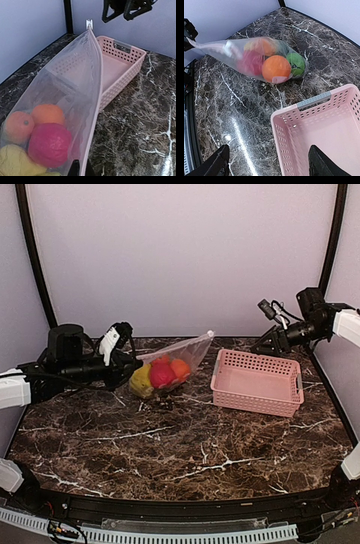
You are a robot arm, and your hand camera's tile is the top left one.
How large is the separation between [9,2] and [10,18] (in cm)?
6.8

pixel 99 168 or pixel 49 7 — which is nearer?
pixel 99 168

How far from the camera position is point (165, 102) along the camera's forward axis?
1.418 ft

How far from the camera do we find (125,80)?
1.449 feet

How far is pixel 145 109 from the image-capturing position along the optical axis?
0.418m

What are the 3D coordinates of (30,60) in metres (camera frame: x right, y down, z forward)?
(-0.255, -0.120, 0.617)

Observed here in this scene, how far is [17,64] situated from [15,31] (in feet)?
0.475

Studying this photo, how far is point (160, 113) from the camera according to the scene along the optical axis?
0.403 meters

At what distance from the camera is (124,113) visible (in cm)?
41.0

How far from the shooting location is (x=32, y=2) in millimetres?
551

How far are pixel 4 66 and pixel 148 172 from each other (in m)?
0.609

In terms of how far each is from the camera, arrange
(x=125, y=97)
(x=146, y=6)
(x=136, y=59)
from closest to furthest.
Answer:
(x=146, y=6)
(x=125, y=97)
(x=136, y=59)

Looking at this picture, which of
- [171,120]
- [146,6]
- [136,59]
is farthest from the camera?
[136,59]

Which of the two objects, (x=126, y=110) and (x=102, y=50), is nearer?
(x=126, y=110)

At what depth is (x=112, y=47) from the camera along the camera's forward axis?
23.00 inches

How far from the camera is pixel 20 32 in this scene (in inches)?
21.84

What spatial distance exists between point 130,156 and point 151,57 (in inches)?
18.06

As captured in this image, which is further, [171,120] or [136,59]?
[136,59]

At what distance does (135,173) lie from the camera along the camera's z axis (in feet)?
0.943

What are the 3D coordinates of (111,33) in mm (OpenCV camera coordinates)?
(133, -298, 778)

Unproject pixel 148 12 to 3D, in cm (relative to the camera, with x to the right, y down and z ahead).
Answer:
(29.7, -35.9, 61.2)

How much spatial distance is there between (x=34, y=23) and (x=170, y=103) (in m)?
0.640

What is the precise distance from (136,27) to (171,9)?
206 millimetres
